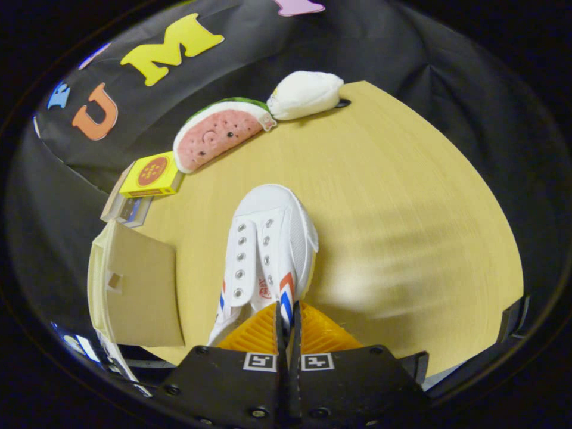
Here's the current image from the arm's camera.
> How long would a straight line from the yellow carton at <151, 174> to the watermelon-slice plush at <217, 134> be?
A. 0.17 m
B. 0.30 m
B.
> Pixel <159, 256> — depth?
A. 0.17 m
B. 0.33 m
B.
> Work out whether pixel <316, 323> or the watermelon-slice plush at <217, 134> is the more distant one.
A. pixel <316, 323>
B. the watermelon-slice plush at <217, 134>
B.
